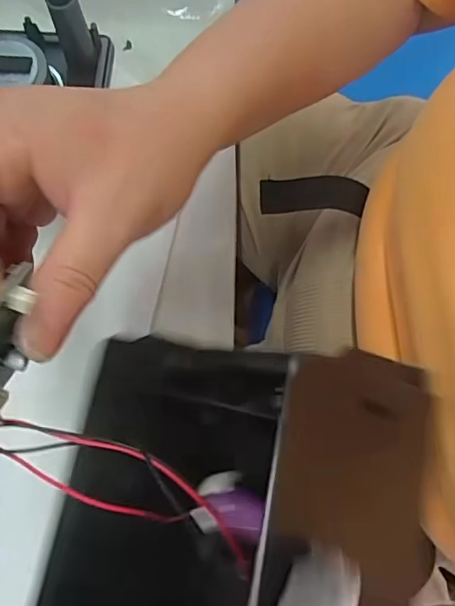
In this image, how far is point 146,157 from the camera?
0.604 ft

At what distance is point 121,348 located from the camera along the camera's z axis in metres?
0.245

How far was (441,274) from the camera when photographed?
24.4 cm

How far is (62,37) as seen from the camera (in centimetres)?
34.7

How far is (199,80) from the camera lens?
0.225 meters

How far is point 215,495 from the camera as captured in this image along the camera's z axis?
0.787 feet

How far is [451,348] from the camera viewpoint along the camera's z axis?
241 mm

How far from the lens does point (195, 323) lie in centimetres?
33.8

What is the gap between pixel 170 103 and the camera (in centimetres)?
20.5
